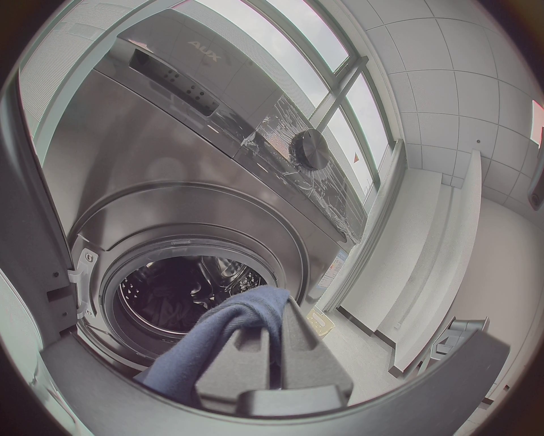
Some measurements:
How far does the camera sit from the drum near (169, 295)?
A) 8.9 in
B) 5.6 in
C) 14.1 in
C
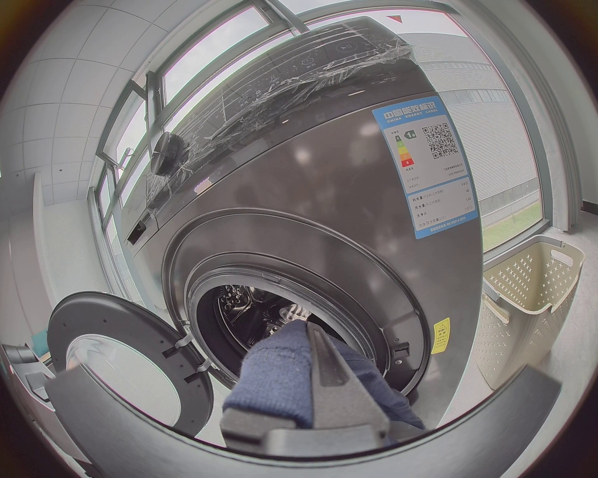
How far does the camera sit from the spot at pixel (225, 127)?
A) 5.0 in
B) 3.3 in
A
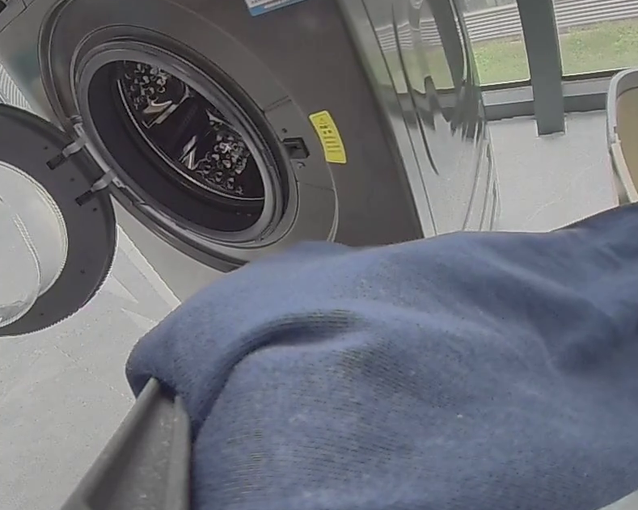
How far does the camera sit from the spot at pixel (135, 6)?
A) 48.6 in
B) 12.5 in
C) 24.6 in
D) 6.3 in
B
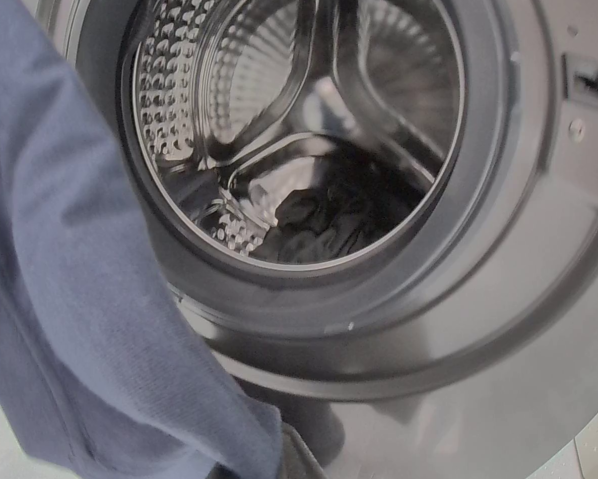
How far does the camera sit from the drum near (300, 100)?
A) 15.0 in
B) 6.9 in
A
